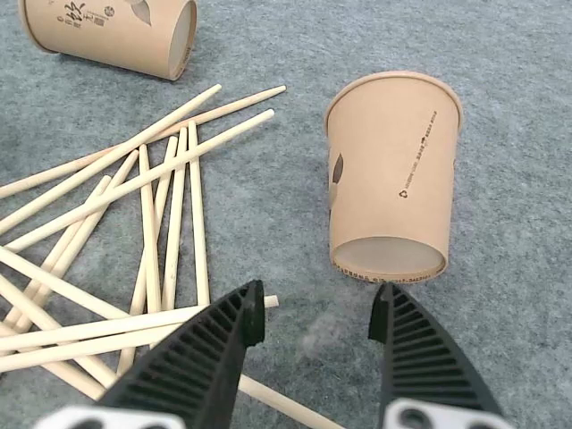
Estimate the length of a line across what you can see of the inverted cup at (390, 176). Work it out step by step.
True size ≈ 5.6 cm
Edges: (328, 176), (453, 176)
Size in the image = 453 - 328 = 125 px
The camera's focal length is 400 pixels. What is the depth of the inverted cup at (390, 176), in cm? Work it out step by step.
Distance = focal length · true size / size in the image = 400 · 5.6 / 125 = 17.9 cm
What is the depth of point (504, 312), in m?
0.202
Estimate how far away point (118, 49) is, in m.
0.240
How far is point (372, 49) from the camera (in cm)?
30.0
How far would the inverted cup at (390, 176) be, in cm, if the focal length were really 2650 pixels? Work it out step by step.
Distance = focal length · true size / size in the image = 2650 · 5.6 / 125 = 118.7 cm
